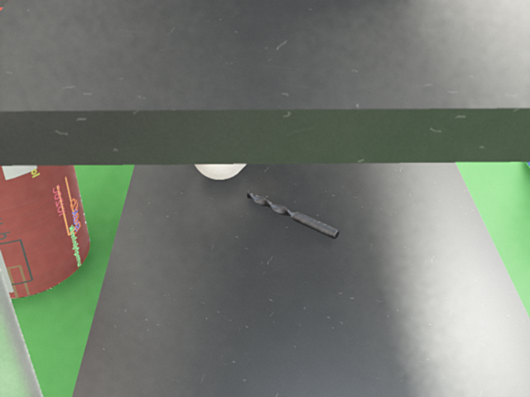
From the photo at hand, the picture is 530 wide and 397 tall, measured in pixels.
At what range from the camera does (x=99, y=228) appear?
1.139 feet

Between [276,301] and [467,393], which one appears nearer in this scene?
[467,393]

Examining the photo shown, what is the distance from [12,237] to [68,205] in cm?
2.9

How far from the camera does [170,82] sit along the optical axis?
5.56 inches

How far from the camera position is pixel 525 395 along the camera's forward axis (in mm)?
244

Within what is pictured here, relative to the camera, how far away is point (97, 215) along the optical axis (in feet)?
1.170

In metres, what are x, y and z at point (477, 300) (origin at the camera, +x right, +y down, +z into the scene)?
(0.096, 0.046, 0.285)

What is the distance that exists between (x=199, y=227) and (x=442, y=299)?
4.90 inches

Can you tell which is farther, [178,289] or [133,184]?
[133,184]

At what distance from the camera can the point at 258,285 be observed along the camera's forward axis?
29.2 cm

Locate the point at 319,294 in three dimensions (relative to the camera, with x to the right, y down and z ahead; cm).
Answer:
(2.5, 4.4, 28.8)

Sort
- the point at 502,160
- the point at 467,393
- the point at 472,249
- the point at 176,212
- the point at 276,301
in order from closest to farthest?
the point at 502,160, the point at 467,393, the point at 276,301, the point at 472,249, the point at 176,212

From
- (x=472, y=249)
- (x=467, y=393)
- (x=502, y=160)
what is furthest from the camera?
(x=472, y=249)

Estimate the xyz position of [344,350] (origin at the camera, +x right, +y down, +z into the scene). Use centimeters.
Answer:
(3.3, 6.3, 26.2)

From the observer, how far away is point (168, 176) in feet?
1.194

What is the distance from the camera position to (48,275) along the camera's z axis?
0.297 metres

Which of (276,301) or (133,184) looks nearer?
(276,301)

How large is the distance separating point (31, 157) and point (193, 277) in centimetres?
16.7

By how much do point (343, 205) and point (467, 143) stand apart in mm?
206

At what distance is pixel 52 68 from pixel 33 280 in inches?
6.78

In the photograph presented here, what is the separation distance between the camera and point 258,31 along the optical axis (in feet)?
0.543

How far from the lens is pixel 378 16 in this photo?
0.174 metres

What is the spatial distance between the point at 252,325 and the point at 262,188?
0.102 meters
